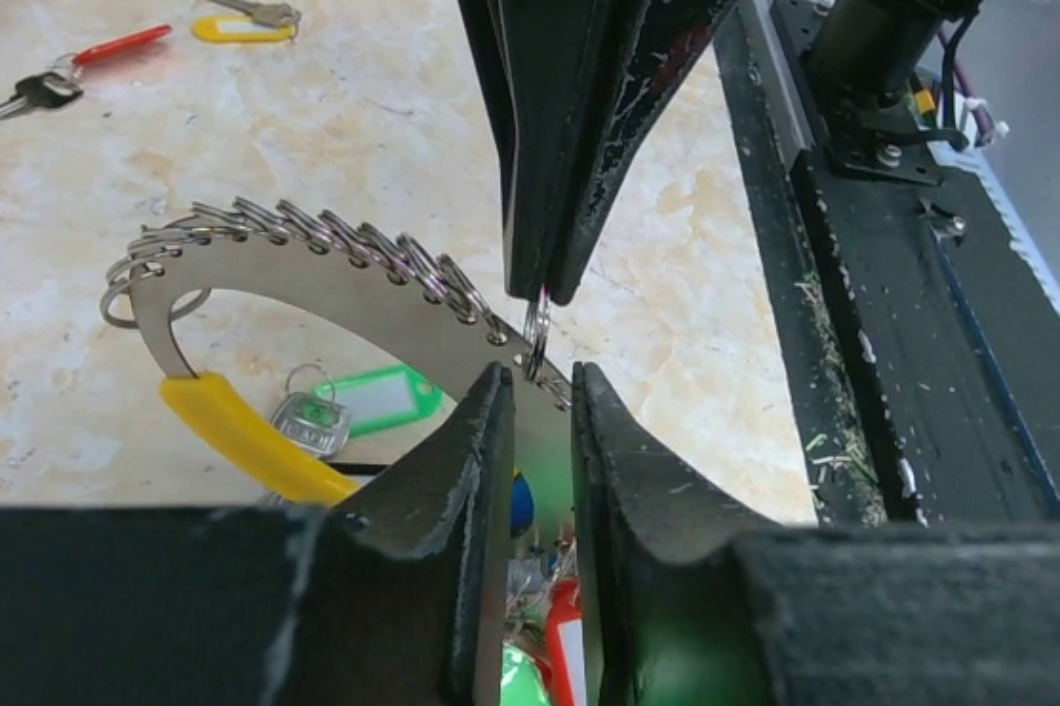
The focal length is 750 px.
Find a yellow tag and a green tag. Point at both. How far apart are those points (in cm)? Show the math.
Yellow tag: at (217, 29), depth ≈ 38.1 cm
Green tag: at (387, 398), depth ≈ 26.0 cm
Offset in the image plane ≈ 20.6 cm
Depth offset = 38.1 - 26.0 = 12.1 cm
Distance = sqrt(offset in the image plane^2 + depth offset^2) = sqrt(20.6^2 + 12.1^2) = 23.9 cm
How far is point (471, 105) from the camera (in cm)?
38.7
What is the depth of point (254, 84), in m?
0.359
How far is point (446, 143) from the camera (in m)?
0.362
